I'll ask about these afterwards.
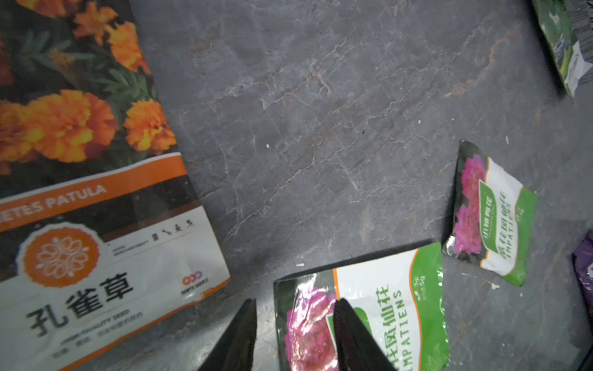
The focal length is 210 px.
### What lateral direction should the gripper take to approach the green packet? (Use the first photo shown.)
right

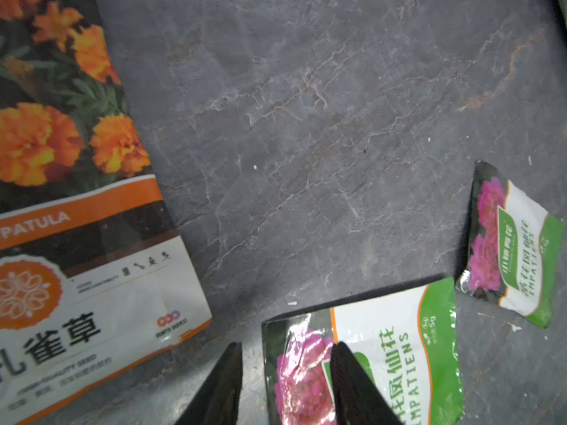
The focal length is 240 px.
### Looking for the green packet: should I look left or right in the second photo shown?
right

